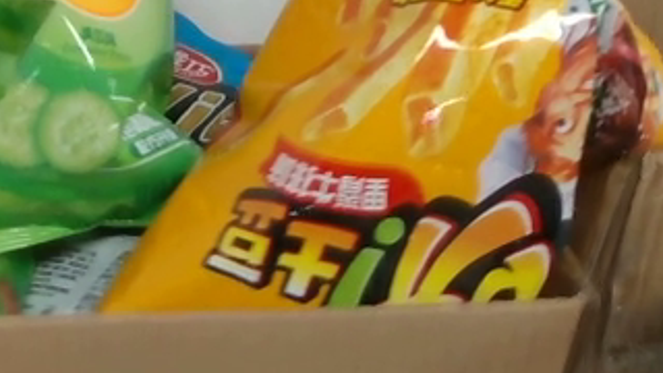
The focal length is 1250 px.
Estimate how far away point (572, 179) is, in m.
0.460
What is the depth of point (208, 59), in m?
0.573
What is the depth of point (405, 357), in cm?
47.1
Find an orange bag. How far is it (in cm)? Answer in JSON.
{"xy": [398, 164], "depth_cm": 44.7}
